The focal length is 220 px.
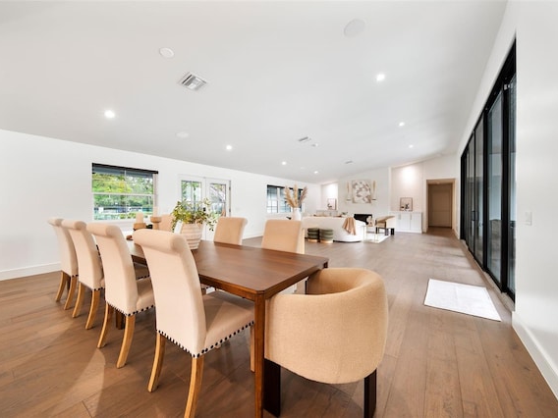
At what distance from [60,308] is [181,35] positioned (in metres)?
3.18

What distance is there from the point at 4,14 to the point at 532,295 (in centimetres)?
457

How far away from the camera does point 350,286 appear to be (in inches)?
53.1

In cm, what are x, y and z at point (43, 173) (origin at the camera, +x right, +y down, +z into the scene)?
(-379, -58, 387)

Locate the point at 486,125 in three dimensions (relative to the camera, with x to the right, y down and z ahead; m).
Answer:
(3.19, -1.29, 3.18)

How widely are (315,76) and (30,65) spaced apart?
3025 mm

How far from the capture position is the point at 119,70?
2537 millimetres

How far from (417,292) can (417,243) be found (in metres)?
3.97

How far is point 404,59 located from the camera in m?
2.69

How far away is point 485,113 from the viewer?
3.16 meters

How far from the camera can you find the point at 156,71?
2.61 m

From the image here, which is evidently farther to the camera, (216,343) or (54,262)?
(54,262)

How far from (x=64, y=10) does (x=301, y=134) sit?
12.5 feet

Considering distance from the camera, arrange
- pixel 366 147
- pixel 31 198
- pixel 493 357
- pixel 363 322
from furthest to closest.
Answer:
pixel 366 147
pixel 31 198
pixel 493 357
pixel 363 322

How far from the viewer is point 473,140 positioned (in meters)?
4.42

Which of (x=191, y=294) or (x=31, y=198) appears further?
(x=31, y=198)

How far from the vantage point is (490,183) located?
3107 mm

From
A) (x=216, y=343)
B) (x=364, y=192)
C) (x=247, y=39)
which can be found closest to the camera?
(x=216, y=343)

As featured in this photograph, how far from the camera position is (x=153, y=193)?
5297mm

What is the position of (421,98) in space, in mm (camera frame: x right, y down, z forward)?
(2574, -1976, 3794)

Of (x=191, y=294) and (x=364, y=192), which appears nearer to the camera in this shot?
(x=191, y=294)

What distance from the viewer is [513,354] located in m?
1.55

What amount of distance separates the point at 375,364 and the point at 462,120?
20.1ft
